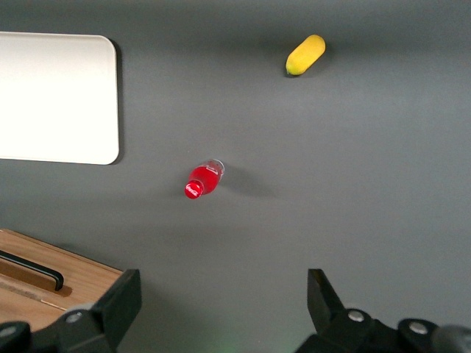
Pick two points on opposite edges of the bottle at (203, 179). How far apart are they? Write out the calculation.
Actual size ≈ 5.2 cm
Opposite edges: (194, 169), (213, 189)
Size in pixels = √((213 − 194)² + (189 − 169)²) = 28 px
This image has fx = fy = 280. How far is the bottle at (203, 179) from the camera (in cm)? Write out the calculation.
Distance from the camera = focal length × actual size / size in pixels = 280 × 5.2 / 28 = 52.0 cm
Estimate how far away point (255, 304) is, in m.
0.677
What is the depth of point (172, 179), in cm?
62.9
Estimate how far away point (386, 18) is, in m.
0.547
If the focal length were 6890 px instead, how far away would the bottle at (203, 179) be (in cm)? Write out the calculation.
Distance from the camera = focal length × actual size / size in pixels = 6890 × 5.2 / 28 = 1279.6 cm
